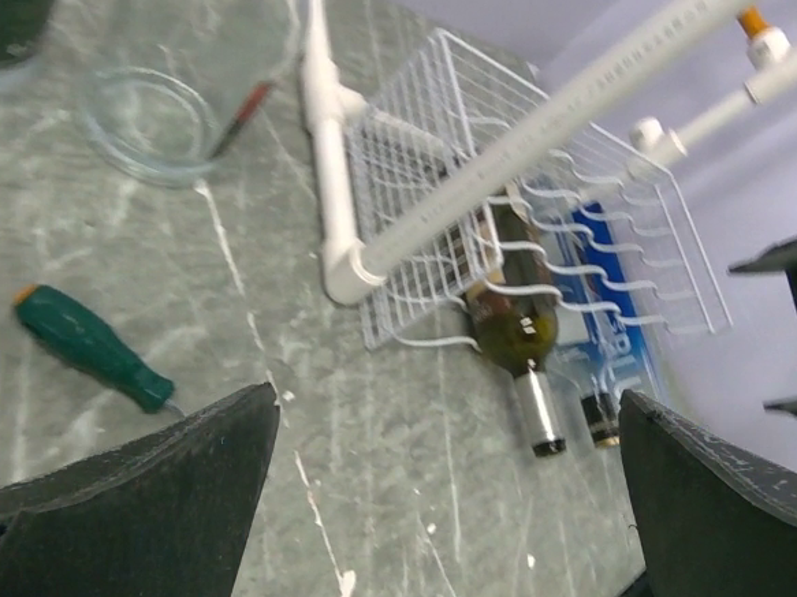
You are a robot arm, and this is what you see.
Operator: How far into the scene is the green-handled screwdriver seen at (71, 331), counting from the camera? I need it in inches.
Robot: 11.8 in
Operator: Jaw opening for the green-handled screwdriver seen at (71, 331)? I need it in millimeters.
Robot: 23 mm
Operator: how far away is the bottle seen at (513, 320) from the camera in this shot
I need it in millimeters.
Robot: 506 mm
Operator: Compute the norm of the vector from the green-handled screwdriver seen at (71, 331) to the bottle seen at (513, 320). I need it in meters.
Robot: 0.317 m
